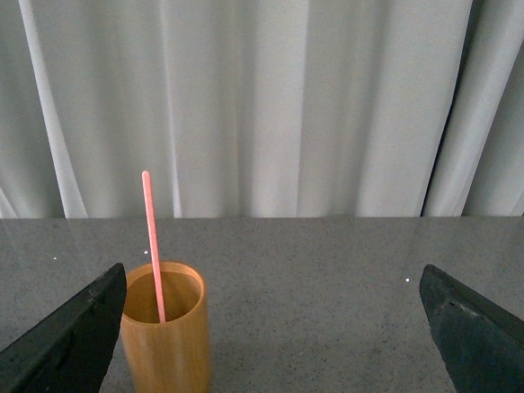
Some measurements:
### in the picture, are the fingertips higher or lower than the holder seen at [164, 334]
higher

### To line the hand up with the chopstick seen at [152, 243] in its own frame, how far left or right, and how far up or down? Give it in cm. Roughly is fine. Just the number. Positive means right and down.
[-9, 14]

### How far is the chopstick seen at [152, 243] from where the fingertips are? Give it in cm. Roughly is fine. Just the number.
26

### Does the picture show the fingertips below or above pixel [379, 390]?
above

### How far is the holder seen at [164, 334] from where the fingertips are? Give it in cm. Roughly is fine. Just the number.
22

